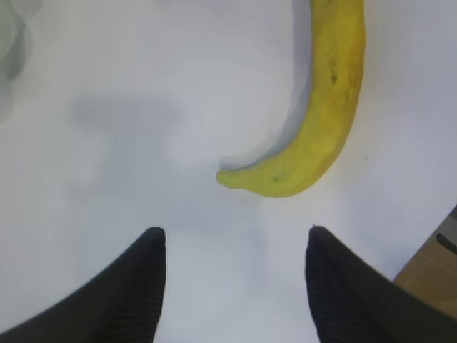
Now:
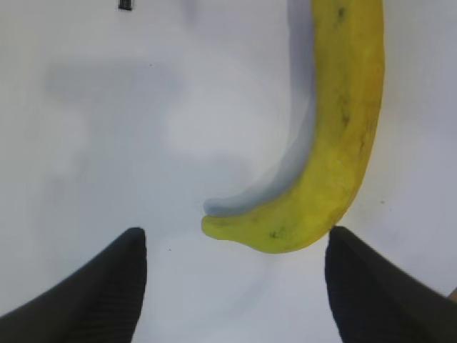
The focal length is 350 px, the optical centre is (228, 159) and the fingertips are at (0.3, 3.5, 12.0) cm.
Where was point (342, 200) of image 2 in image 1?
[331, 145]
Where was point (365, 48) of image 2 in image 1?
[349, 20]
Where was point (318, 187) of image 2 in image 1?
[312, 137]
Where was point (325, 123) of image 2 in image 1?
[318, 82]
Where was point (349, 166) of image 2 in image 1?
[337, 118]
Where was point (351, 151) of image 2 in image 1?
[338, 105]
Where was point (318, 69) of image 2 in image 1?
[314, 39]
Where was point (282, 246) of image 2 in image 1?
[283, 187]
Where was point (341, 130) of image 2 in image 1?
[330, 86]
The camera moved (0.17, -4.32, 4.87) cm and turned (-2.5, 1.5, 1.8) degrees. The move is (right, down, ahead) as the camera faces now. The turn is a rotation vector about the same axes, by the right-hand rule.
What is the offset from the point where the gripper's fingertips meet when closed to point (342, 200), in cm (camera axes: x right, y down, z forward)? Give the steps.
Match in image 1: (331, 145)
Lens distortion: small
Corrected for the turn = (331, 145) rotated by (2.5, -1.5, -1.8) degrees = (321, 127)
Parallax in y = 127 - 200 = -73 px
Pixels from centre = 127 - 159 = -32 px
Depth = (focal length * move down - pixels from centre * move ahead) / parallax = (350 * (-4.32) - (-32) * 4.87) / (-73) = (-1512 - (-155.84)) / (-73) = -1356.16 / (-73) = 18.6 cm
Right of the camera = (x - centre x) * depth / focal length = (342 - 228) * 18.6 / 350 = 6.1 cm
Down from the camera = (y - centre y) * depth / focal length = (200 - 159) * 18.6 / 350 = 2.2 cm
Offset = (right, down, depth) - fingertips = (6.1, 2.2, 18.6) - (0.3, 3.5, 12.0) = (5.8, -1.3, 6.6) cm
Between the fingers? no
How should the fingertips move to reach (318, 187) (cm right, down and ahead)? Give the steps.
Match in image 1: (312, 137)
Lens distortion: small
Corrected for the turn = (312, 137) rotated by (2.5, -1.5, -1.8) degrees = (302, 119)
Parallax in y = 119 - 187 = -68 px
Pixels from centre = 119 - 159 = -40 px
Depth = (focal length * move down - pixels from centre * move ahead) / parallax = (350 * (-4.32) - (-40) * 4.87) / (-68) = (-1512 - (-194.8)) / (-68) = -1317.2 / (-68) = 19.4 cm
Right of the camera = (x - centre x) * depth / focal length = (318 - 228) * 19.4 / 350 = 5.0 cm
Down from the camera = (y - centre y) * depth / focal length = (187 - 159) * 19.4 / 350 = 1.6 cm
Offset = (right, down, depth) - fingertips = (5.0, 1.6, 19.4) - (0.3, 3.5, 12.0) = (4.7, -1.9, 7.4) cm
Between the fingers? no
